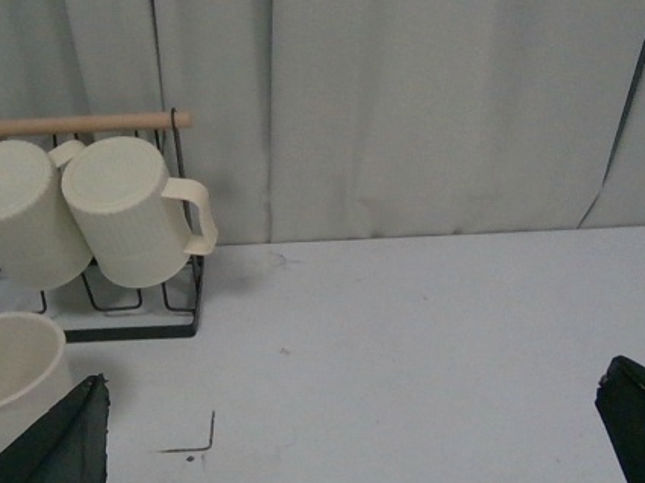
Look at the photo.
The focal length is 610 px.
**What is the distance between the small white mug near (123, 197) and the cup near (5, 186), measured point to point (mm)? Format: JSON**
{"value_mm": 84}

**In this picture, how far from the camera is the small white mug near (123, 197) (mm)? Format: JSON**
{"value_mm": 417}

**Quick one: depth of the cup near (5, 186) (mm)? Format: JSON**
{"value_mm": 420}

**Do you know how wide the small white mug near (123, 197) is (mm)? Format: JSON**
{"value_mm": 86}

